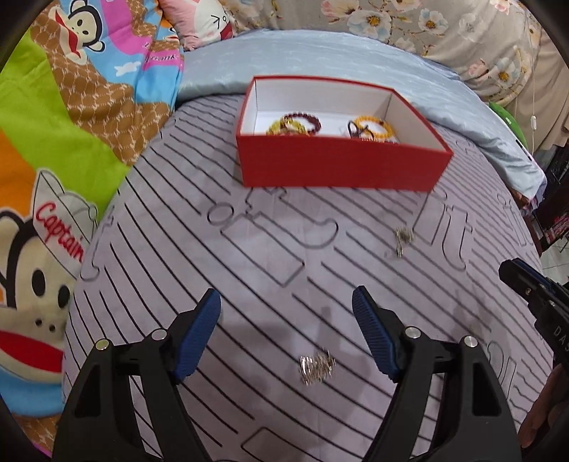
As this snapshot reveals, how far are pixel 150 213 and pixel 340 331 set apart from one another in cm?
21.4

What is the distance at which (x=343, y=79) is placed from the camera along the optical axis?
271 millimetres

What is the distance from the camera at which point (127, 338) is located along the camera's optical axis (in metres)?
0.132

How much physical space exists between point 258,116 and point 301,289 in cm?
27.2

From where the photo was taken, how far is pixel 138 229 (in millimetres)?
188

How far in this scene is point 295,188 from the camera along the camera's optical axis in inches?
8.78

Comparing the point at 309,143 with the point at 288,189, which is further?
the point at 288,189

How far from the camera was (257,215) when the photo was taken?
8.00 inches

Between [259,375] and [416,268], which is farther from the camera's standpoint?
[416,268]

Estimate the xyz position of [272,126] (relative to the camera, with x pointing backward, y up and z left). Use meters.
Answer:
(-0.276, 0.144, 0.017)

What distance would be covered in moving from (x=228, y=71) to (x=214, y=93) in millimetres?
64

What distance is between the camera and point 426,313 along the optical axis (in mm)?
154

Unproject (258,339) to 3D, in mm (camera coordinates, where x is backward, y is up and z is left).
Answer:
(-145, -80, 19)

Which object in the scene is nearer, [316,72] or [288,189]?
[288,189]

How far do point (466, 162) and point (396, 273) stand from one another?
0.302 m

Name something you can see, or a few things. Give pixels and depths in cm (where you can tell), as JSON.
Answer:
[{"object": "big bed", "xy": [248, 270], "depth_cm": 17.4}, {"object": "small shiny chain", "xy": [317, 366]}, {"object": "red box", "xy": [337, 163], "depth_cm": 19.5}, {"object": "dark red bracelet", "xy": [307, 117]}, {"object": "bright monkey blanket", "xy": [53, 142]}]

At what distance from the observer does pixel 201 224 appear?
0.641 ft

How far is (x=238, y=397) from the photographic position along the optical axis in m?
0.120
